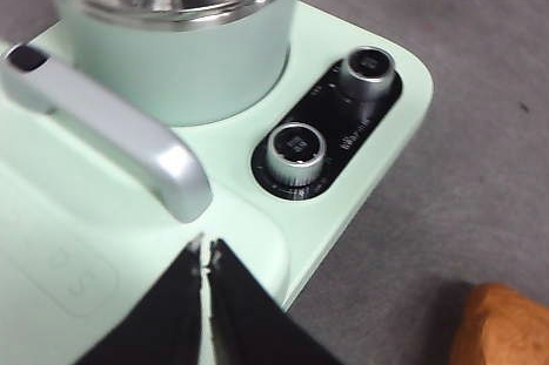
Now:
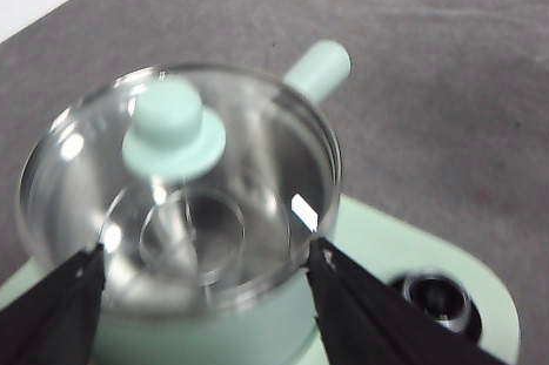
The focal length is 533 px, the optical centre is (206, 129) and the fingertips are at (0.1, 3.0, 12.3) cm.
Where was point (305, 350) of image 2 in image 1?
[265, 97]
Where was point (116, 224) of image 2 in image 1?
out of view
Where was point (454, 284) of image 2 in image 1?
[385, 55]
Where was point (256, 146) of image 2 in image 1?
out of view
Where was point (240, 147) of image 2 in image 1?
out of view
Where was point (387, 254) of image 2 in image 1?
[335, 44]
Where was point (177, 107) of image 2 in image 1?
out of view
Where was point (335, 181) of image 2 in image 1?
out of view
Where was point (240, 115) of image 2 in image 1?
out of view
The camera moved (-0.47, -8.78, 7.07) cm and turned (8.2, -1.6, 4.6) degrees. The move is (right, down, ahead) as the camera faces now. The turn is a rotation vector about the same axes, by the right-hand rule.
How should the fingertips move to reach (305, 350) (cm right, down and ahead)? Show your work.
Same point in image 1: (265, 97)
Lens distortion: small
With the camera's turn undone = (265, 97) rotated by (-8.2, 1.6, -4.6) degrees = (280, 168)
Shift in y = 168 − 350 = -182 px
Pixels from centre = 168 − 129 = 39 px
Depth = (focal length × move down − pixels from centre × move ahead) / shift = (533 × (-8.78) − 39 × 7.07) / (-182) = (-4679.74 − 275.73) / (-182) = -4955.47 / (-182) = 27.2 cm
Right of the camera = (x − centre x) × depth / focal length = (305 − 206) × 27.2 / 533 = 5.1 cm
Down from the camera = (y − centre y) × depth / focal length = (350 − 129) × 27.2 / 533 = 11.3 cm
Offset = (right, down, depth) − fingertips = (5.1, 11.3, 27.2) − (0.1, 3.0, 12.3) = (5.0, 8.3, 14.9) cm
Between the fingers? no
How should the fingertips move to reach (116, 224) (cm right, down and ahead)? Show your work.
Same point in image 1: out of view, so can't triangulate
Depth by eye ≈ 31.6 cm
Right of the camera = (x − centre x) × depth / focal length = (116 − 206) × 31.6 / 533 = -5.3 cm
Down from the camera = (y − centre y) × depth / focal length = (224 − 129) × 31.6 / 533 = 5.6 cm
Offset = (right, down, depth) − fingertips = (-5.3, 5.6, 31.6) − (0.1, 3.0, 12.3) = (-5.4, 2.6, 19.3) cm
Between the fingers? no
